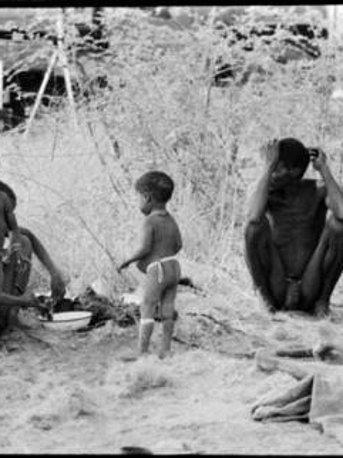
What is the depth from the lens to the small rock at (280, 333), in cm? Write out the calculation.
Edge pixels: (270, 333), (289, 333)
Physical size parallel to the image plane ≈ 9.8 cm
Apparent size = 289 - 270 = 19 px
Focal length ≈ 1220 px
Depth = focal length * physical size / apparent size = 1220 * 9.8 / 19 = 629.3 cm
